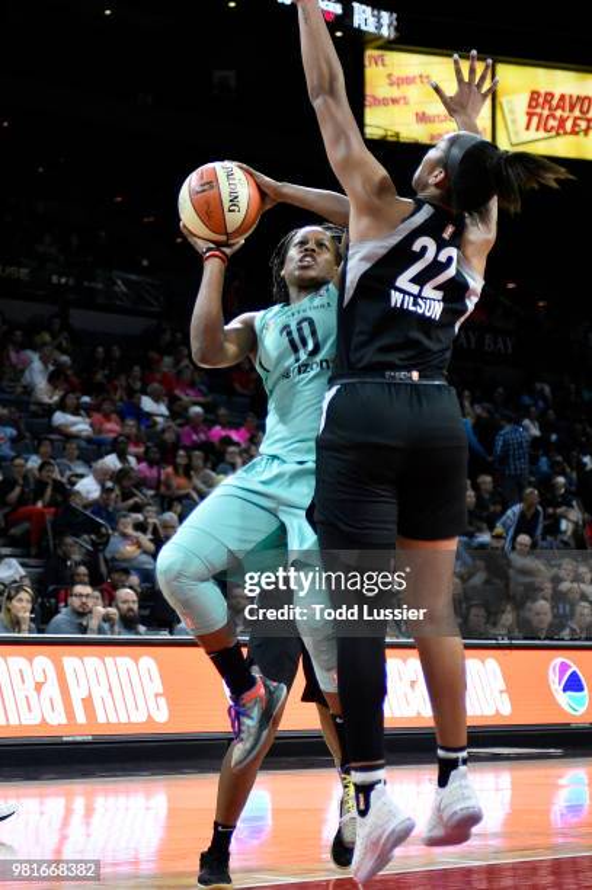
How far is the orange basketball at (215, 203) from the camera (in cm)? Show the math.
Endpoints: (177, 203), (263, 203)
Physical size: about 31.0 cm
Size in the image = 263 - 177 = 86 px
Focal length: about 1440 px
Depth = focal length * physical size / size in the image = 1440 * 31.0 / 86 = 519.1 cm
